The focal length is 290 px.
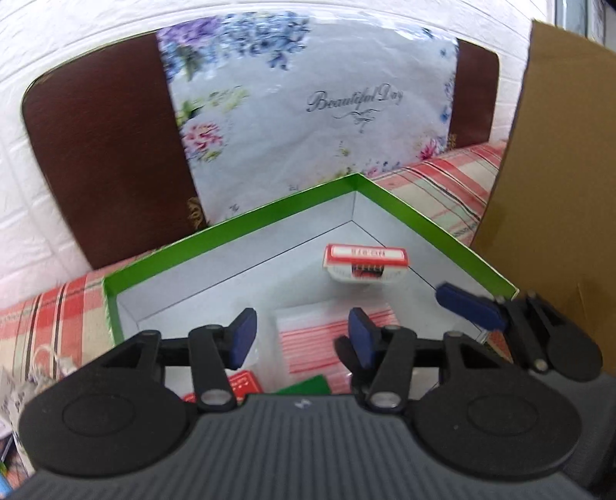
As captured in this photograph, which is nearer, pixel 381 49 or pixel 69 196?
pixel 69 196

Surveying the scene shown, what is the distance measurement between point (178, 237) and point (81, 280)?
149 millimetres

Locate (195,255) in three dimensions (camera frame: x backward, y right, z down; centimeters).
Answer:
(-24.1, -9.2, 0.5)

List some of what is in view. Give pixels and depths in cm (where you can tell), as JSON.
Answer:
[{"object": "green open box", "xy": [431, 226], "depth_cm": 24.5}, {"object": "brown cardboard sheet", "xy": [558, 153]}, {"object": "plaid cloth", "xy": [443, 180], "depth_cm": 41.7}, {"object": "floral bag", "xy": [308, 115], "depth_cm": 33.0}, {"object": "dark brown headboard", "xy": [108, 153], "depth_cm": 24.1}]

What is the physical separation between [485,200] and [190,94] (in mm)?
428

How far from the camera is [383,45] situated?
0.311 meters

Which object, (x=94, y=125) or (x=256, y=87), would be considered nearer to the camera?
(x=94, y=125)

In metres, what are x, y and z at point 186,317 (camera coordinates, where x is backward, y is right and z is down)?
(-0.250, -0.106, 0.064)

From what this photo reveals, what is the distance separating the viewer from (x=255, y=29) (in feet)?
0.770

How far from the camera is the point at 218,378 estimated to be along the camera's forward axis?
6.9cm

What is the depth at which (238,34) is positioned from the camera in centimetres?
23.1

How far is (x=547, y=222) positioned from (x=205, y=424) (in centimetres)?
27.8

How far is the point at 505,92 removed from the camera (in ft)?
1.735

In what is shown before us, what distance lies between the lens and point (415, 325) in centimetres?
24.0

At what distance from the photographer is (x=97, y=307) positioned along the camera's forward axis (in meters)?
0.259

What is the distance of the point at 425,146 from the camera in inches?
18.52

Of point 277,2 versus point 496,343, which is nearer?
point 496,343

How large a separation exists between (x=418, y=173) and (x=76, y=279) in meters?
0.533
